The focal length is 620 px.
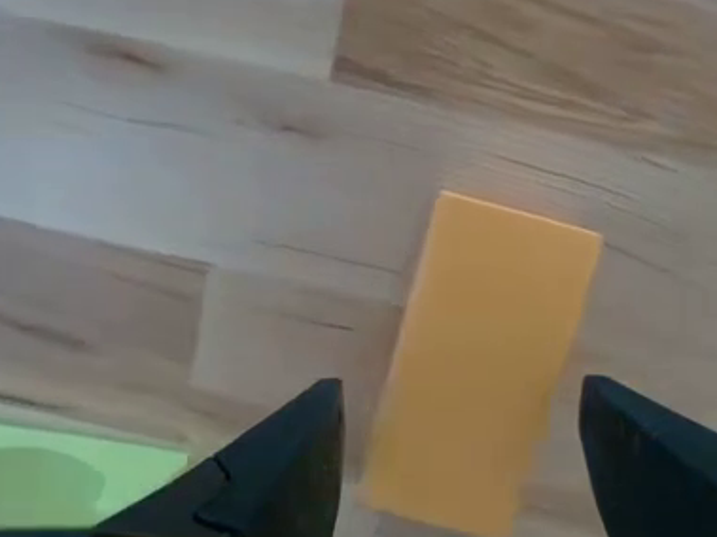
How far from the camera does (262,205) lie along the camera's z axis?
0.457ft

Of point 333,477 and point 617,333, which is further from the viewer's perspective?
point 617,333

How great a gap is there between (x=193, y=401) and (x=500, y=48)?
0.105 metres

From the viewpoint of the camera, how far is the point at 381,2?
0.431ft

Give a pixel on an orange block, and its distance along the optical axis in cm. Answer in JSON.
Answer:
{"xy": [479, 365], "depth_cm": 11.4}

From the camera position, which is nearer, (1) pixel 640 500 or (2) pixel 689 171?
(1) pixel 640 500

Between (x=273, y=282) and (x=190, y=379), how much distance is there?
0.101 ft

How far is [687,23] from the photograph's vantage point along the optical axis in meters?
0.125

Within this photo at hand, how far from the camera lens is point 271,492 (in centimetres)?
6.8

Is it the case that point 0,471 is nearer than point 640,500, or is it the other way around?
point 640,500

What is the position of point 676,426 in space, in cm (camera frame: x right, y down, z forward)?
(4.3, 2.1, 7.8)

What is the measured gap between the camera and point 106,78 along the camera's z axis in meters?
0.140

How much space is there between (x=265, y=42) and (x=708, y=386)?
0.410ft

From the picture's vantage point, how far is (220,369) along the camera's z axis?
14.5cm

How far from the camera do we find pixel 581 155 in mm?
130

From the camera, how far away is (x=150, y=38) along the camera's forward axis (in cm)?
13.8

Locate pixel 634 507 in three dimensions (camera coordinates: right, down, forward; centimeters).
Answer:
(3.8, 3.3, 7.9)

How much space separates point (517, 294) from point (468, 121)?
4.2 centimetres

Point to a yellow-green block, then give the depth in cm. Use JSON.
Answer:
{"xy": [2, 477], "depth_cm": 13.8}
